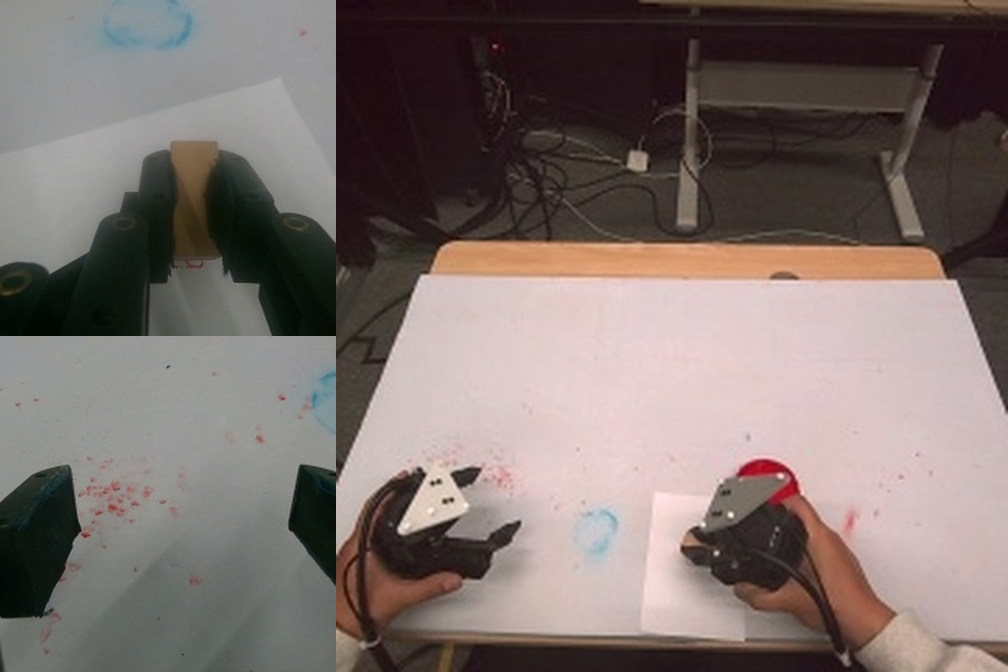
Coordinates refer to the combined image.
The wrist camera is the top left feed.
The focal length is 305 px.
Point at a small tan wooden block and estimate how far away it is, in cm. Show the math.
Position in the image: (193, 203)
Edges: (195, 141), (196, 259)
Apparent span = √((196 − 195)² + (259 − 141)²) = 118 px
Real span ≈ 3.8 cm
Distance from the camera = focal length × real span / apparent span = 305 × 3.8 / 118 = 9.8 cm
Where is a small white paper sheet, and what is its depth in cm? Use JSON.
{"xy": [75, 189], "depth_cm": 12.9}
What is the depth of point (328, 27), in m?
0.17
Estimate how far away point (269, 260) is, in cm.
7.2
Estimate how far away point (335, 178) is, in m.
0.13
